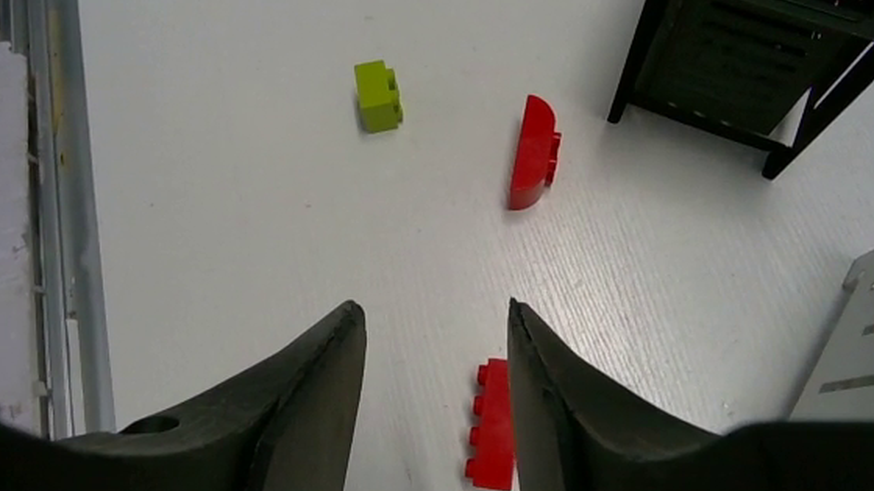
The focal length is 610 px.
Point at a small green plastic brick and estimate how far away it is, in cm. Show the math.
Pixel: (378, 95)
Edges: (372, 63), (383, 129)
Apparent size = √((383 − 372)² + (129 − 63)²) = 67 px
True size ≈ 4.1 cm
Depth = focal length × true size / apparent size = 610 × 4.1 / 67 = 37.3 cm
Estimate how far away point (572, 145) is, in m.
0.387
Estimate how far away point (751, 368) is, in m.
0.339
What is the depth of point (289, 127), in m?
0.403
